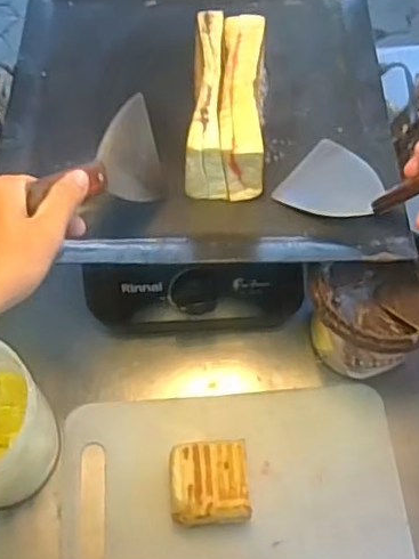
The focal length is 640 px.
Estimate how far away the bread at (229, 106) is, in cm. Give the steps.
Endpoints: (220, 11), (219, 201)
Real span ≈ 18.5 cm
Apparent span = sqrt((220 - 219)^2 + (201 - 11)^2) = 190 px
Distance from the camera = focal length * real span / apparent span = 640 * 18.5 / 190 = 62.3 cm
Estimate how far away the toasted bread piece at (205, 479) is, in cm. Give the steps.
Endpoints: (210, 441), (210, 525)
Real span ≈ 7.9 cm
Apparent span = 525 - 441 = 84 px
Distance from the camera = focal length * real span / apparent span = 640 * 7.9 / 84 = 60.2 cm
